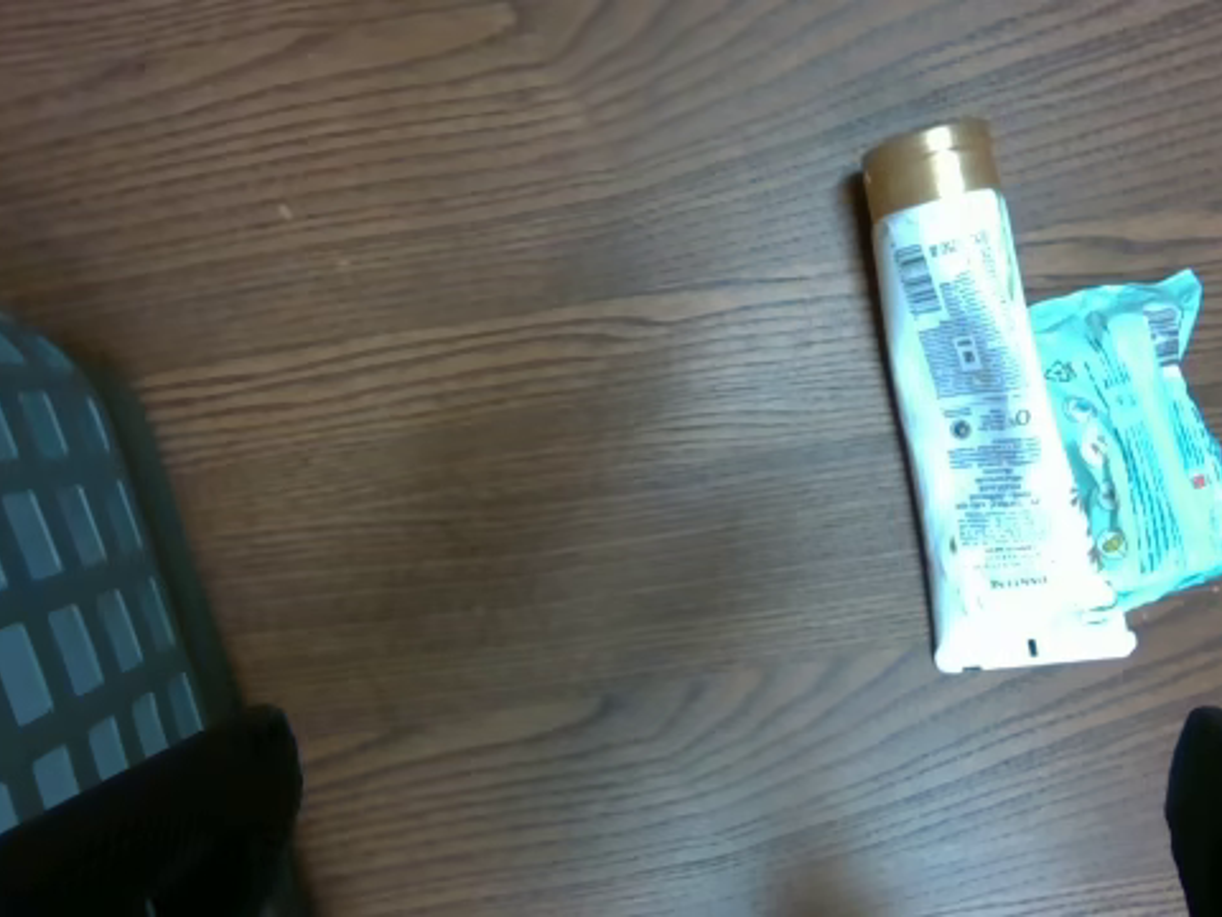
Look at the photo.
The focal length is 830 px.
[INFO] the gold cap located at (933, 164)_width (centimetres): 2.4
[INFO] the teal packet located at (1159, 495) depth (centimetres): 31.8
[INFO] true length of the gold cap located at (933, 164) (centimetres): 4.6
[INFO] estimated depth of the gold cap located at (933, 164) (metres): 0.293
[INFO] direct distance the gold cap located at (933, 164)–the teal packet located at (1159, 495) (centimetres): 15.4
